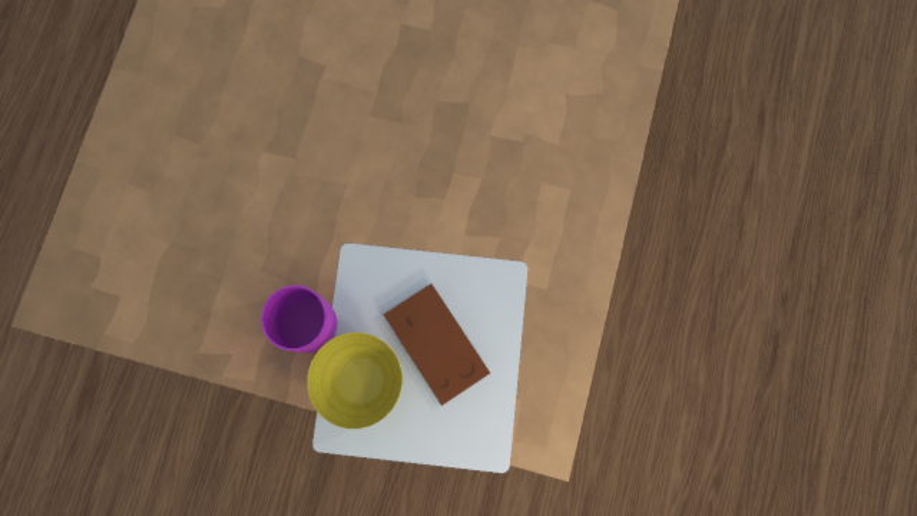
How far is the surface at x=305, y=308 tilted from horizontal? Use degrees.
Roughly 0 deg.
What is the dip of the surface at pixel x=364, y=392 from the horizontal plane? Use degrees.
Roughly 0 deg.
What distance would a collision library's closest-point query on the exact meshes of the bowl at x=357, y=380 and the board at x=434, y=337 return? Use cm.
Roughly 3.2 cm.
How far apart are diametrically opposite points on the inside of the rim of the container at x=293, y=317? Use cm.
Roughly 8.9 cm.
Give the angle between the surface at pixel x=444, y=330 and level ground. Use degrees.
Roughly 0 deg.
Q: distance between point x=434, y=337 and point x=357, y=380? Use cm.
Roughly 13.9 cm.
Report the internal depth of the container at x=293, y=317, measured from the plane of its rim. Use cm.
Roughly 10.0 cm.
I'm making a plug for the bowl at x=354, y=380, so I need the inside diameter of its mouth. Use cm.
Roughly 14.0 cm.
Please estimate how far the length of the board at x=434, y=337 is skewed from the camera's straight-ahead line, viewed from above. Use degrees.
Roughly 33 deg.
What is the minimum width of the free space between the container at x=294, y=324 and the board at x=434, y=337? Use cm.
Roughly 7.5 cm.
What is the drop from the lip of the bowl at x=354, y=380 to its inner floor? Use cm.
Roughly 5.8 cm.
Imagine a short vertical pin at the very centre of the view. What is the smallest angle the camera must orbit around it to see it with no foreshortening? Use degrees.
Roughly 79 deg.
